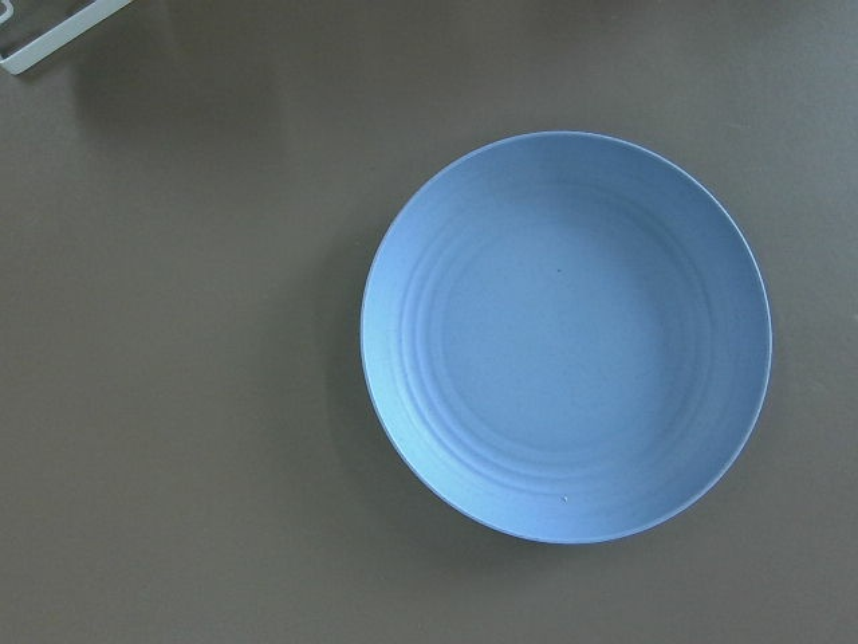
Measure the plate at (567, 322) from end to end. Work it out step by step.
Physical span ≈ 22.9 cm
Endpoints: (566, 132), (566, 542)
Span in the image = 542 - 132 = 410 px
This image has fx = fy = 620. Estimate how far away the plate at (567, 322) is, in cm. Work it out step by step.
Distance = focal length · physical span / span in the image = 620 · 22.9 / 410 = 34.6 cm
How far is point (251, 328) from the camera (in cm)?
36.7
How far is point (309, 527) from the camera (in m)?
0.354
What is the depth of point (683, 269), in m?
0.367
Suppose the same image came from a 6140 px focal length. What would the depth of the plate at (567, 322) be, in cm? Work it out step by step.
Distance = focal length · physical span / span in the image = 6140 · 22.9 / 410 = 342.9 cm
